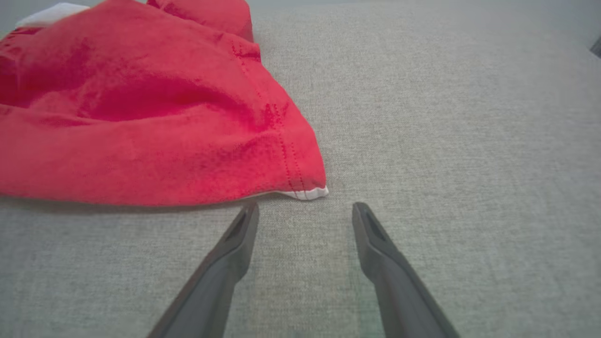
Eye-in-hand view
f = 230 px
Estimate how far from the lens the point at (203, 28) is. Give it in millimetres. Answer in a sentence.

Measured from the camera, the point at (203, 28) is 140 mm away.

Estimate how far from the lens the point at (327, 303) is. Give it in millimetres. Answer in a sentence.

Measured from the camera, the point at (327, 303) is 96 mm away.

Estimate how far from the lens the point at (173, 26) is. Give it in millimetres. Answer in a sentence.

Measured from the camera, the point at (173, 26) is 132 mm away.

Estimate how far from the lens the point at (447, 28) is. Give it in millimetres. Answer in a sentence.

Measured from the camera, the point at (447, 28) is 219 mm away.

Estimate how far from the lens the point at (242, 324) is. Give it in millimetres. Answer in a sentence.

Measured from the camera, the point at (242, 324) is 93 mm away.

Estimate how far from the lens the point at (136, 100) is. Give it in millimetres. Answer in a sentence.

Measured from the camera, the point at (136, 100) is 132 mm away.

